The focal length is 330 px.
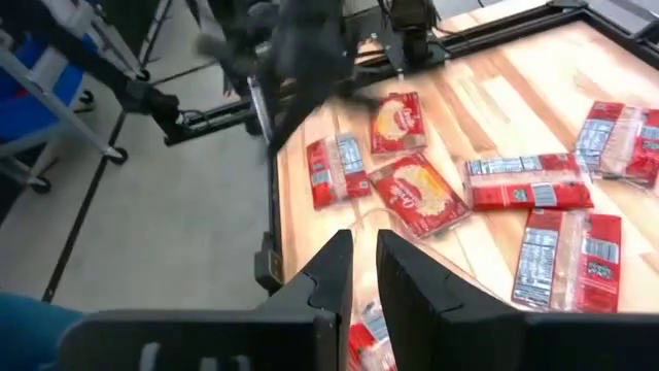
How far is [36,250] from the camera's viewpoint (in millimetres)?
2015

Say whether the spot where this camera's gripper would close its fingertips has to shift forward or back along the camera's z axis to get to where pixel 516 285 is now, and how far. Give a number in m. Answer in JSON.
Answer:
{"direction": "forward", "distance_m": 0.322}

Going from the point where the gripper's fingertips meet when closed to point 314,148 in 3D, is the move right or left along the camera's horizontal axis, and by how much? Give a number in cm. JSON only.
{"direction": "left", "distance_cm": 4.8}

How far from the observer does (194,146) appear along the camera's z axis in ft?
7.519

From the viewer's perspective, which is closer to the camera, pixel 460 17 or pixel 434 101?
pixel 434 101

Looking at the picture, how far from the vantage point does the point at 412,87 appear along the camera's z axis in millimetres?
734

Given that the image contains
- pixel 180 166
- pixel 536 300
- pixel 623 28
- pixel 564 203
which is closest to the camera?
pixel 536 300

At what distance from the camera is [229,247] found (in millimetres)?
1680

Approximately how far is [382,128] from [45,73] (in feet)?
7.468

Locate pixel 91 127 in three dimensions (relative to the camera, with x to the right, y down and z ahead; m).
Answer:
(-2.076, -0.507, 2.824)

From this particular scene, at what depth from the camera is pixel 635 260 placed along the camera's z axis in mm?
416

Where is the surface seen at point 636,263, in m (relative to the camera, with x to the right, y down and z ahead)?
(0.381, 0.097, 0.414)

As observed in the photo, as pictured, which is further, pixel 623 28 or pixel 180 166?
pixel 180 166

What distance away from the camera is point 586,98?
59.6 cm

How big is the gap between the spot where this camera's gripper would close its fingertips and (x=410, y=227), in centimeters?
42.9

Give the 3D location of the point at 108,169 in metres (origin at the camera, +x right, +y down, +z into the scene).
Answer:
(-1.621, -0.122, 2.380)

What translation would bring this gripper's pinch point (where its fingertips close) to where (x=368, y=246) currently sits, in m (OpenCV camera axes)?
(0.044, 0.076, 0.413)

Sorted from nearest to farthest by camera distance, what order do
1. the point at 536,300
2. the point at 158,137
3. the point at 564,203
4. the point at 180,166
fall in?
1. the point at 536,300
2. the point at 564,203
3. the point at 180,166
4. the point at 158,137

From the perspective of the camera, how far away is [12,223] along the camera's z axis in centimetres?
225.0

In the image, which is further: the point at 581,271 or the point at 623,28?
the point at 623,28

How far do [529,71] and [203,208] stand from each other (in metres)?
1.713

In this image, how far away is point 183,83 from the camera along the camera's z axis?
2897mm

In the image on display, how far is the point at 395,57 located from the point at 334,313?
2.639 ft

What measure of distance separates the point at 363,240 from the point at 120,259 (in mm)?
1789

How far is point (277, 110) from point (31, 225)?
8.936 feet

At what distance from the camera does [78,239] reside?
199.0cm

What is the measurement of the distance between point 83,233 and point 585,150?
2.455 meters
